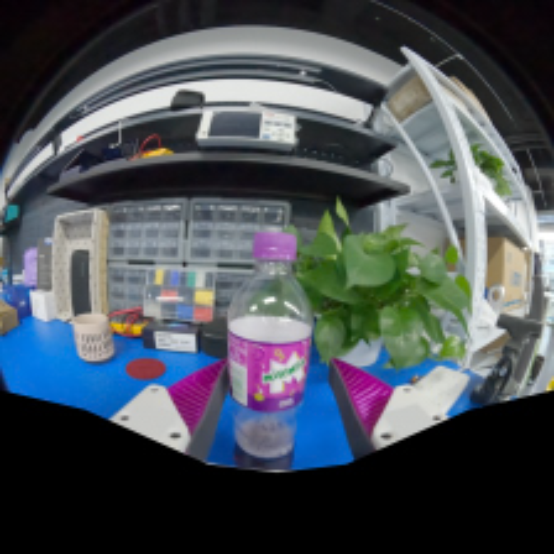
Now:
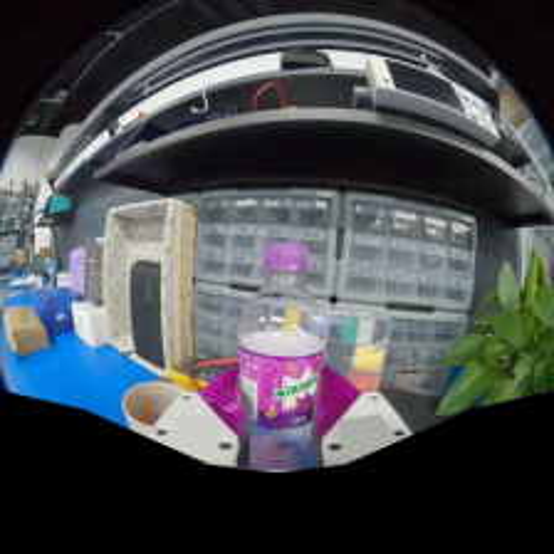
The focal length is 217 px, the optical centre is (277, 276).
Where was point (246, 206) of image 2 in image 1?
[136, 211]
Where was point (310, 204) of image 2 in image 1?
[170, 207]
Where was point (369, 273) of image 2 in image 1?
[204, 246]
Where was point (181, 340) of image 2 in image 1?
[101, 302]
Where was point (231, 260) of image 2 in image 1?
[128, 246]
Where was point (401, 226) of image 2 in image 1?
[226, 215]
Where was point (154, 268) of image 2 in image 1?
[85, 254]
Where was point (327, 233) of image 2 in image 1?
[179, 224]
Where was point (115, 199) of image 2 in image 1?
[53, 206]
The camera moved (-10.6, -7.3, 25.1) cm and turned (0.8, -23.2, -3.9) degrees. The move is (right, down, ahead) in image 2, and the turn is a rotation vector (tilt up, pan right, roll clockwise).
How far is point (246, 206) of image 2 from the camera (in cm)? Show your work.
Match in image 1: (136, 211)
Lens distortion: too large to triangulate
Depth by eye ~ 38.2 cm
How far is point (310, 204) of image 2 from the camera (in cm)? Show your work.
Match in image 1: (170, 207)
Lens distortion: too large to triangulate
Depth by eye ~ 34.9 cm
